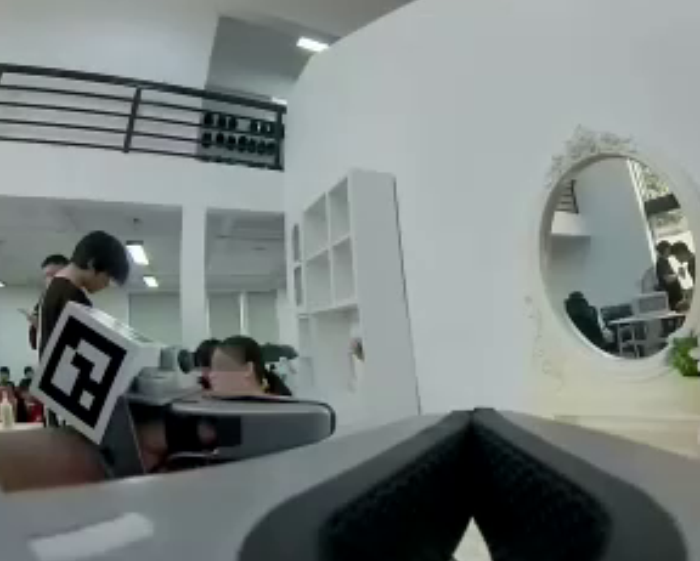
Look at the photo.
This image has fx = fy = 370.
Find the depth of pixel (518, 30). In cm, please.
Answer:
It's about 106.0 centimeters away.
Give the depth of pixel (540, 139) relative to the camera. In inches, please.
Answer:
Estimated at 40.1 inches.
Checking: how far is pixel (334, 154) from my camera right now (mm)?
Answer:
The camera is 2606 millimeters from pixel (334, 154).
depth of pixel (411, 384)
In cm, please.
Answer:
That's 172.9 centimeters.
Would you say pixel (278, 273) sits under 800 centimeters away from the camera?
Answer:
yep
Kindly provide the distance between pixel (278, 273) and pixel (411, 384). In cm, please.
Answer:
368.7 centimeters
